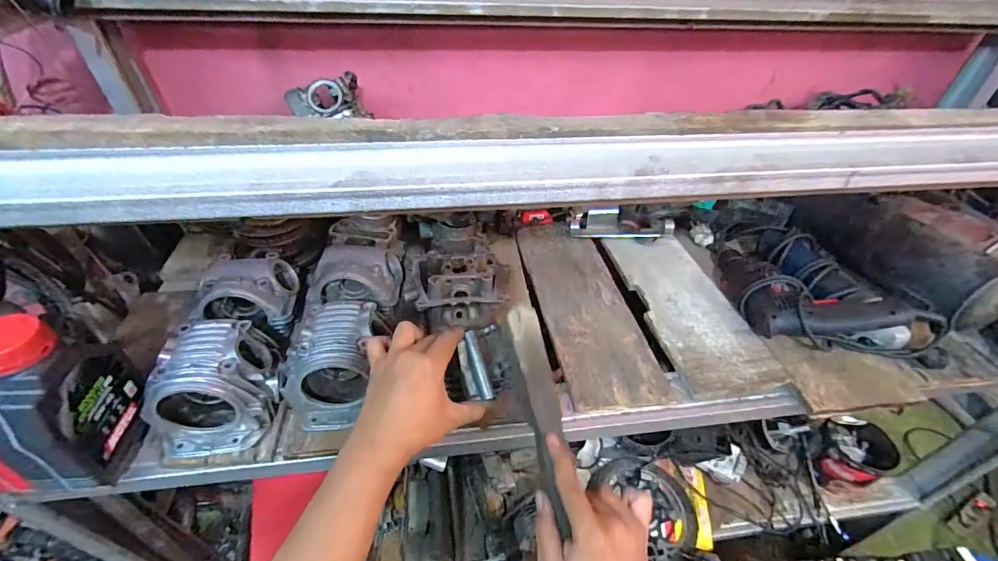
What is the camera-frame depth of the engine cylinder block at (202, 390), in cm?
51.4
